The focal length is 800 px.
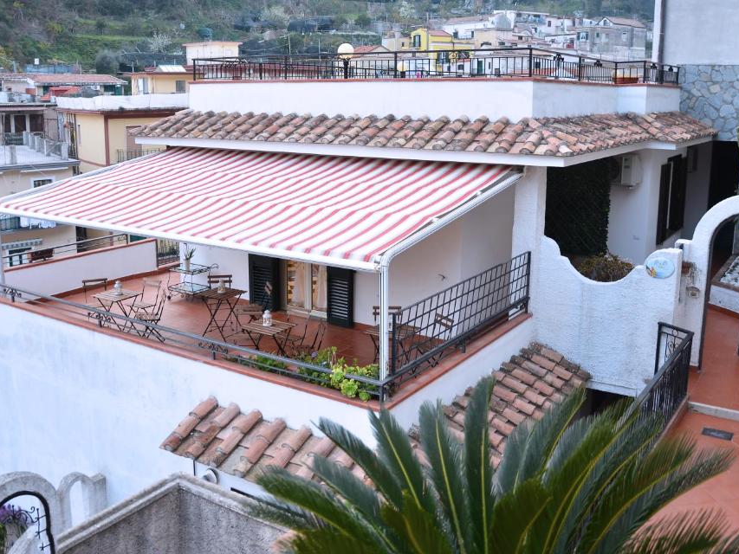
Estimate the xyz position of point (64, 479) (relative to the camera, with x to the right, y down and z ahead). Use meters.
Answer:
(-5.24, 3.47, 13.74)

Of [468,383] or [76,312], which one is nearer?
[468,383]

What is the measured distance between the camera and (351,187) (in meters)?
14.4

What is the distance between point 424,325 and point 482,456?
26.4 ft

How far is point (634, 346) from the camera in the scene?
1452 cm

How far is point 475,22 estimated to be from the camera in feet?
242

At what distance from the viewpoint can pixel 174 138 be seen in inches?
718

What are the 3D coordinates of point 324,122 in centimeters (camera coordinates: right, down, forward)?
(-93, -319, 1647)

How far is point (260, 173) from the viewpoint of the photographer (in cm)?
1596

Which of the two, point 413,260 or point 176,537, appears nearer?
point 176,537

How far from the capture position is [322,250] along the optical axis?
11.5m

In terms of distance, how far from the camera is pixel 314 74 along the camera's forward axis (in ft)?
66.2

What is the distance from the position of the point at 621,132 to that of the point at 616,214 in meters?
3.07

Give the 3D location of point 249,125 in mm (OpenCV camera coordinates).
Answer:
(-2598, -3285, 17357)

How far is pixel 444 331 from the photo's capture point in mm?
14751

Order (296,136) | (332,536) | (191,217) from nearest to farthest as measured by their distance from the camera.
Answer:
(332,536)
(191,217)
(296,136)

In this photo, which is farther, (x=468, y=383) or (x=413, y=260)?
(x=413, y=260)

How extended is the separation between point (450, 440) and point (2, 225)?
121 feet

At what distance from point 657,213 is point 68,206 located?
44.6 ft

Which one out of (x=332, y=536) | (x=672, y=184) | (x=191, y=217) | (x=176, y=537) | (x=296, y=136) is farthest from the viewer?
(x=672, y=184)

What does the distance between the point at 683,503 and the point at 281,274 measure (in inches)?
385

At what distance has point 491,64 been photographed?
18065 mm

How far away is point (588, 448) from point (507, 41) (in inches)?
1862
